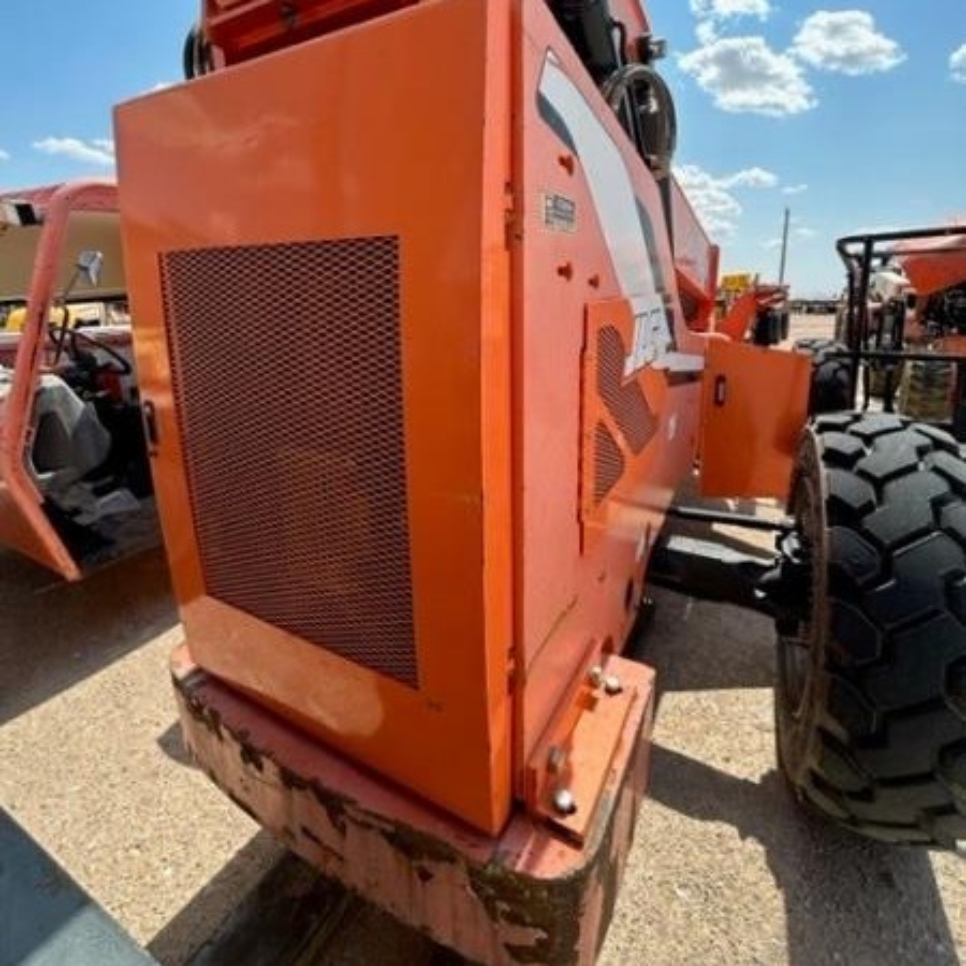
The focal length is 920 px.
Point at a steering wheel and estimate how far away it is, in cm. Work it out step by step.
Pixel: (104, 348)
Opposite edges: (69, 331), (132, 372)
Span in the image = sqrt((132 - 69)**2 + (372 - 331)**2) = 75 px
Real span ~ 35.0 cm
Distance = focal length * real span / span in the image = 920 * 35.0 / 75 = 429.3 cm
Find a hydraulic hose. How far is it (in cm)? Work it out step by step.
Pixel: (649, 112)
Opposite edges: (625, 65), (668, 174)
Span in the image = sqrt((668 - 625)**2 + (174 - 65)**2) = 117 px
Real span ~ 33.1 cm
Distance = focal length * real span / span in the image = 920 * 33.1 / 117 = 260.3 cm
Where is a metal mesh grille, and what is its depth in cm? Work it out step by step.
Pixel: (299, 436)
Opposite edges: (260, 247), (338, 651)
Span in the image = sqrt((338 - 260)**2 + (651 - 247)**2) = 411 px
Real span ~ 80.5 cm
Distance = focal length * real span / span in the image = 920 * 80.5 / 411 = 180.2 cm
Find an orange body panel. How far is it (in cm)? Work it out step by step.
Pixel: (752, 419)
Opposite edges: (741, 494), (760, 348)
Span in the image = sqrt((760 - 741)**2 + (494 - 348)**2) = 147 px
Real span ~ 54.4 cm
Distance = focal length * real span / span in the image = 920 * 54.4 / 147 = 340.5 cm
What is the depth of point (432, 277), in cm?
160.8
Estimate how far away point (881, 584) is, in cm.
208.4
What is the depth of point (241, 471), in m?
1.90
